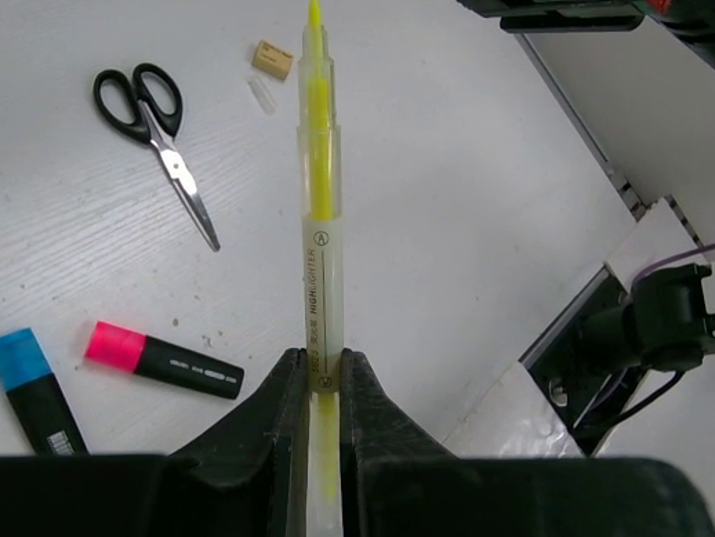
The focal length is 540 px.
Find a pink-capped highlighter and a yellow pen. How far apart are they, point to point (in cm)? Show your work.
Pink-capped highlighter: pixel (127, 349), depth ≈ 34.9 cm
Yellow pen: pixel (320, 131), depth ≈ 11.6 cm
Difference across the image ≈ 15.4 cm
Depth difference = 34.9 - 11.6 = 23.3 cm
Straight-line distance = sqrt(difference across the image^2 + depth difference^2) = sqrt(15.4^2 + 23.3^2) = 27.9 cm
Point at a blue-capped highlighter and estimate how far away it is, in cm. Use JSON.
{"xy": [22, 369], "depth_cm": 32.1}
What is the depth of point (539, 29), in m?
0.158
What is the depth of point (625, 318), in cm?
51.7
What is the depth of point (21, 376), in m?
0.319
